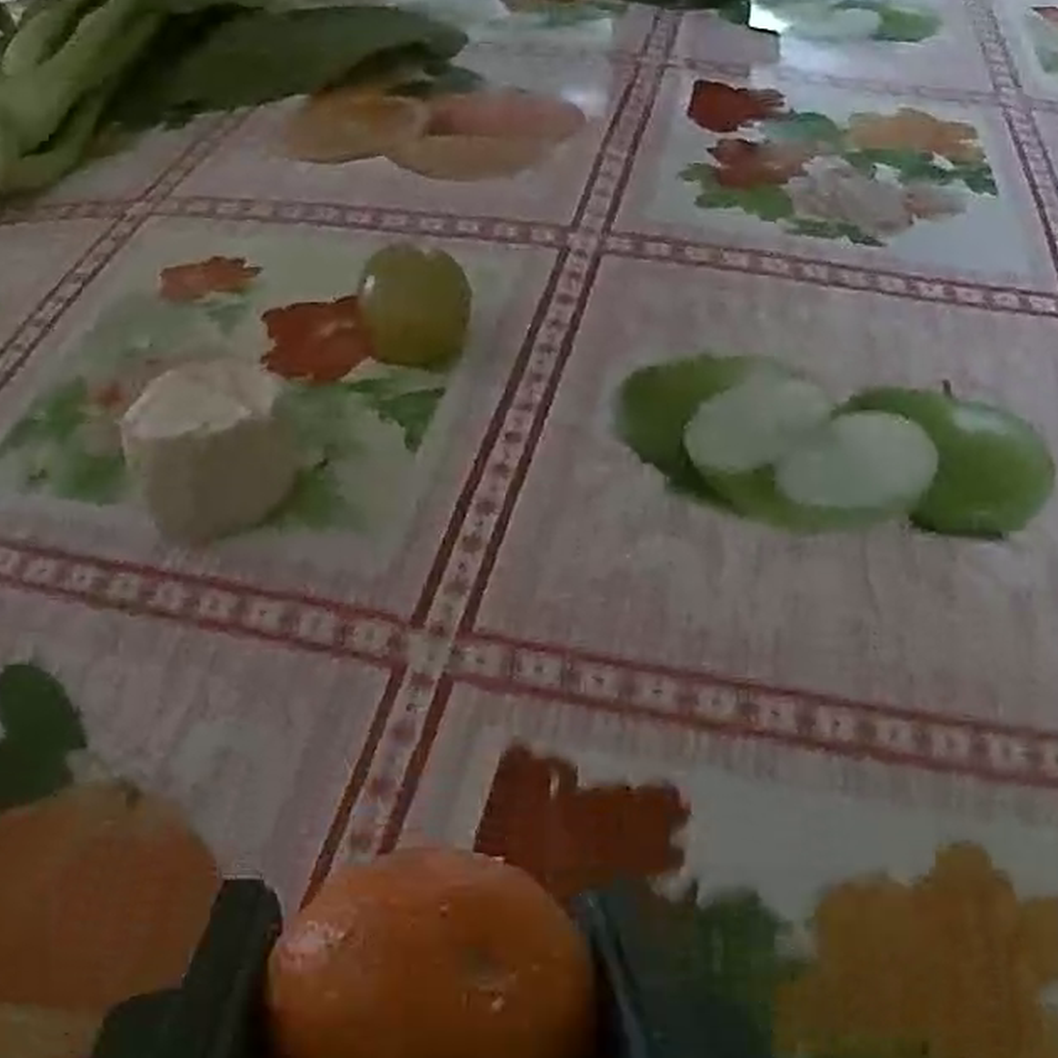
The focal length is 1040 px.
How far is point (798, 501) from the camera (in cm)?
17.1
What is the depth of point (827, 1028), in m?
0.118
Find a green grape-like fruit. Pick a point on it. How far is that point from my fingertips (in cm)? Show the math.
Where the fingertips would meet: pixel (427, 928), depth ≈ 12.9 cm
Green grape-like fruit: pixel (419, 301), depth ≈ 19.2 cm
Forward = object depth − fingertip depth = 19.2 − 12.9 = 6.3 cm
Right of the fingertips ≈ -0.1 cm
Down from the fingertips ≈ -10.2 cm
Straight-line distance = √(forward² + right² + down²) = √(6.3² + (-0.1)² + (-10.2)²) = 12.0 cm
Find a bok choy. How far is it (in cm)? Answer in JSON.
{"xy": [108, 46], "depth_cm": 27.9}
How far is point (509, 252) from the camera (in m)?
0.224
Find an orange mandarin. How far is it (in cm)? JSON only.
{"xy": [435, 1011], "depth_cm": 9.1}
